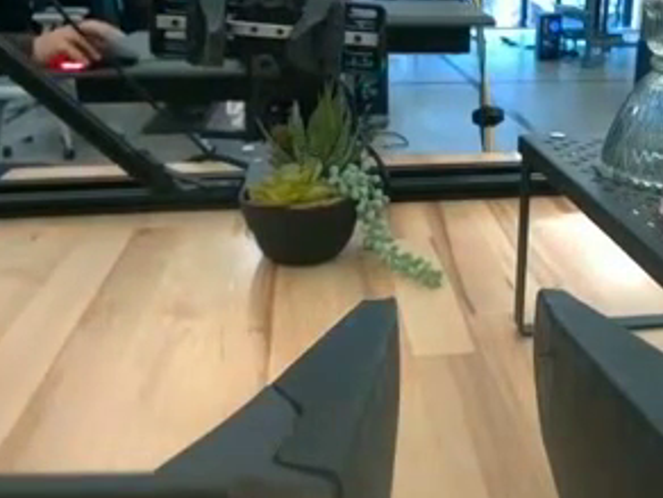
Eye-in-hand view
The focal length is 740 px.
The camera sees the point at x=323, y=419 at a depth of 0.07 m.
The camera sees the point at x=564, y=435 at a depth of 0.09 m.
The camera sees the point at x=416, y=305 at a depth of 0.55 m.
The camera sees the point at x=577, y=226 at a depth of 0.68 m.
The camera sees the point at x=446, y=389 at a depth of 0.45 m.
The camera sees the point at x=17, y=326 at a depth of 0.55 m.
